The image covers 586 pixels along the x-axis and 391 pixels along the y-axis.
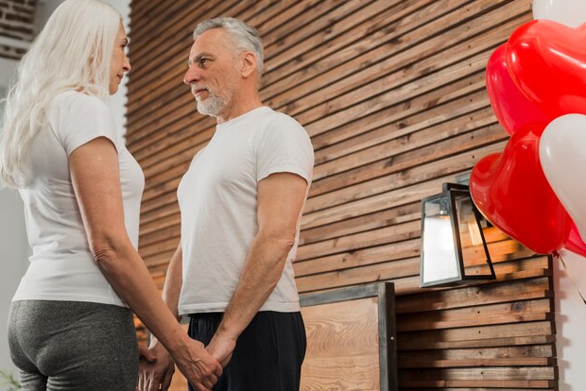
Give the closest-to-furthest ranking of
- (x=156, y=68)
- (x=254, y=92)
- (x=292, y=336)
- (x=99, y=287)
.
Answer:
1. (x=99, y=287)
2. (x=292, y=336)
3. (x=254, y=92)
4. (x=156, y=68)

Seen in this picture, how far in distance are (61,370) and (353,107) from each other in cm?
233

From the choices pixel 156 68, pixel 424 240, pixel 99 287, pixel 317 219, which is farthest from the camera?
pixel 156 68

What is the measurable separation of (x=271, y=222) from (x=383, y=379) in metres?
1.28

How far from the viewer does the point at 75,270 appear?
156 centimetres

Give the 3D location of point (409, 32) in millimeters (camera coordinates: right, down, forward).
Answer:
(490, -685, 3318)

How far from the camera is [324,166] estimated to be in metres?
3.70

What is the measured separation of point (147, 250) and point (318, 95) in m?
1.87

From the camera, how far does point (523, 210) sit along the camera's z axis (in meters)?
2.08

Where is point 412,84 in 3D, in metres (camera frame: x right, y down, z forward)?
(0.49, -0.46, 3.25)

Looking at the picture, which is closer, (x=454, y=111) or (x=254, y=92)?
(x=254, y=92)

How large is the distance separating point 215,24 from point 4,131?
761 mm

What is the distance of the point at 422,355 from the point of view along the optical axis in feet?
9.94

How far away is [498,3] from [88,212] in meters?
1.94

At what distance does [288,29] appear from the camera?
413cm

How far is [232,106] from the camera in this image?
215cm

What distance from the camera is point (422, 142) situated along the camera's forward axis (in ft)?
10.3

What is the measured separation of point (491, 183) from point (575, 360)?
2.38ft

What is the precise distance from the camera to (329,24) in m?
3.82

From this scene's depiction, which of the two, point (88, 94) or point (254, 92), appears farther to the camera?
point (254, 92)

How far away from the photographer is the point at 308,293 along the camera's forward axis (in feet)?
12.1

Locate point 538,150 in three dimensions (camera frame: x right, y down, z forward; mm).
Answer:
(622, -114, 2005)
